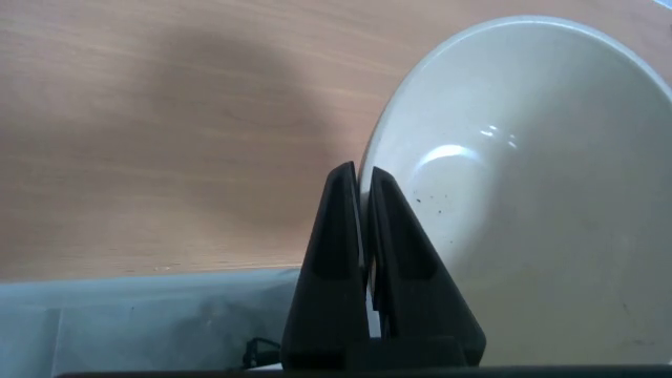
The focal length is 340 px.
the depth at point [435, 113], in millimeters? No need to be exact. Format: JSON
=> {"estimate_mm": 150}
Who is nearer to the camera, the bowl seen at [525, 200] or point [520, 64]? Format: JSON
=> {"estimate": "point [520, 64]"}
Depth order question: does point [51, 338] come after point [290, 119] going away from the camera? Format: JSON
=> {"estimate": true}
